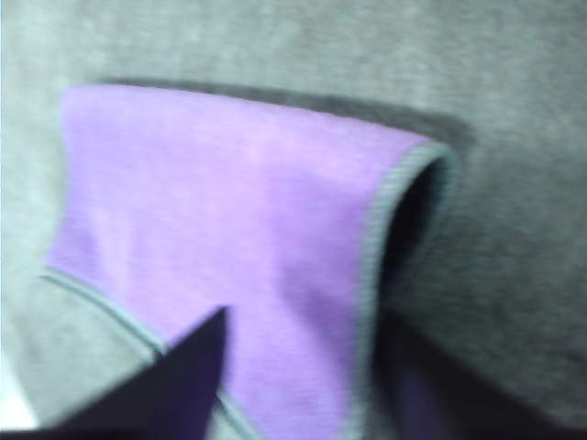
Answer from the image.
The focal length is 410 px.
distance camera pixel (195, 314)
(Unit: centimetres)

The depth is 16.7 centimetres.

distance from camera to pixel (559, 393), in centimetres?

That's 9.3 centimetres.

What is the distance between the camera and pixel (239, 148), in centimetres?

13.3 centimetres, roughly.

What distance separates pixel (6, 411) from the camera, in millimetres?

Close to 399 millimetres.

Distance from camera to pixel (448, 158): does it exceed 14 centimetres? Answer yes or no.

no

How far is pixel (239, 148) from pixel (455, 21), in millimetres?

Straight line: 71 millimetres.

